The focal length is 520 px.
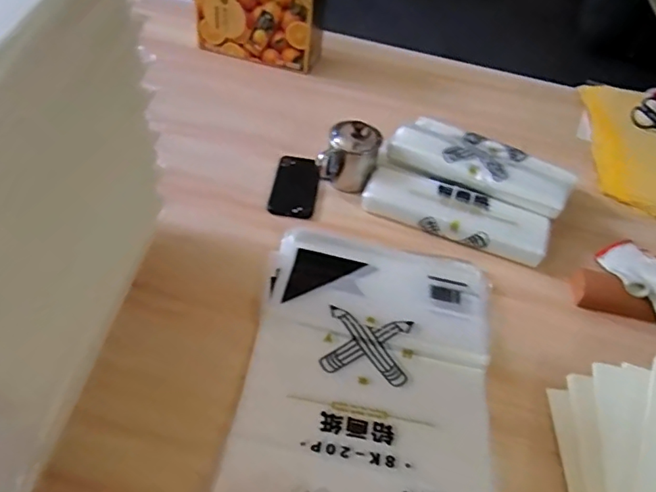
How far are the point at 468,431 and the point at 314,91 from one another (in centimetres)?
76.1

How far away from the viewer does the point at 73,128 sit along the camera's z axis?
1.506 ft

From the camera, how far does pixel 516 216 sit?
806mm

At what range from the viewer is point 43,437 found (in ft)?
1.518

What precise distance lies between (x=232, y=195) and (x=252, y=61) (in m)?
0.441

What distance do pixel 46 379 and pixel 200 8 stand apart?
849 millimetres

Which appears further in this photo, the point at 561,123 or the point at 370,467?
the point at 561,123

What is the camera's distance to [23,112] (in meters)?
0.346

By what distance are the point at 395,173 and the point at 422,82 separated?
1.296ft

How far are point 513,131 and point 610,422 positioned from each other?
61.2 cm

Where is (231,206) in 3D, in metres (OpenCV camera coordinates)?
(-0.144, -0.059, 0.783)

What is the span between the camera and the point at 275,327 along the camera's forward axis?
2.205 feet

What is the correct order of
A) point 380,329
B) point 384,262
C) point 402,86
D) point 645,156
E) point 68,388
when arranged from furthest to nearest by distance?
1. point 402,86
2. point 645,156
3. point 384,262
4. point 380,329
5. point 68,388

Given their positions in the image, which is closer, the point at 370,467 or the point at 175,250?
the point at 370,467

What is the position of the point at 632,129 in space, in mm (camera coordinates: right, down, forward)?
(602, -231, 1033)

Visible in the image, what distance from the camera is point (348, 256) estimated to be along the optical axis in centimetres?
77.6

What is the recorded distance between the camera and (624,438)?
0.568 meters

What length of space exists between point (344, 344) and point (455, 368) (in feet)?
0.467

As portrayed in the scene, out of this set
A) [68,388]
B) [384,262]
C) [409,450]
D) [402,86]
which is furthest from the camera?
[402,86]

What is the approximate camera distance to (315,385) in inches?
24.67

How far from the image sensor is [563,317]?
2.393 ft

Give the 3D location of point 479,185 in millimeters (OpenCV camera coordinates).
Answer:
(240, -96, 826)
